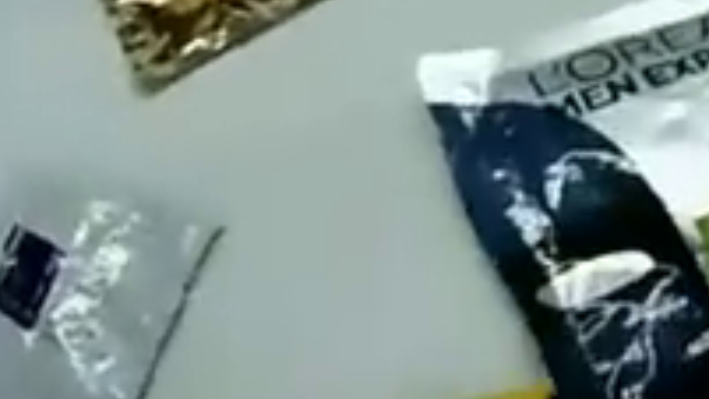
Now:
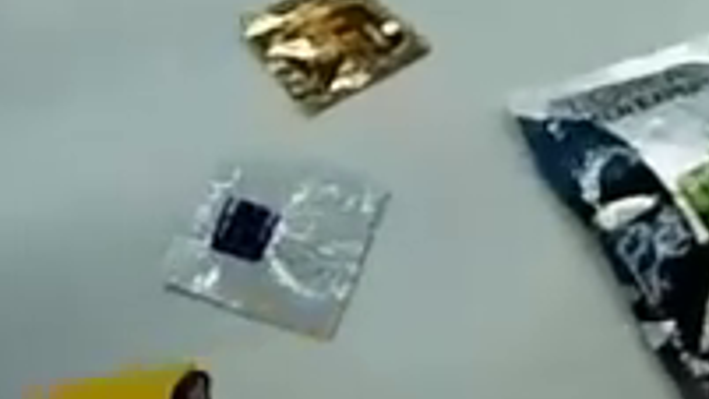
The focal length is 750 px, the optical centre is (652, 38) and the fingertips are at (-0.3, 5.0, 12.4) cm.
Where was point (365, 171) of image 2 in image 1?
[196, 189]
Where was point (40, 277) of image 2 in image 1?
out of view
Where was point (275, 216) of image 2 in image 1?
[59, 258]
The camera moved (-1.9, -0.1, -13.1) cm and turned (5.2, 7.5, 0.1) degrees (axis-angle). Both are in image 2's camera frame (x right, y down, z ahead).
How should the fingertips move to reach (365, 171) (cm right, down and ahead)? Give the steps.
In image 1: (196, 189)
Lens distortion: too large to triangulate
Estimated depth ≈ 26.3 cm
Right of the camera ≈ -10.8 cm
Down from the camera ≈ 5.0 cm
Offset = (right, down, depth) − fingertips = (-10.8, 5.0, 26.3) − (-0.3, 5.0, 12.4) = (-10.5, 0.0, 13.9) cm
Would the fingertips close on that exact spot? no
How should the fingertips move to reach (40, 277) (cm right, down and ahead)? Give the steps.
In image 1: out of view, so can't triangulate
Estimated depth ≈ 18.9 cm
Right of the camera ≈ -21.7 cm
Down from the camera ≈ 8.5 cm
Offset = (right, down, depth) − fingertips = (-21.7, 8.5, 18.9) − (-0.3, 5.0, 12.4) = (-21.4, 3.5, 6.5) cm
Would the fingertips close on that exact spot? no
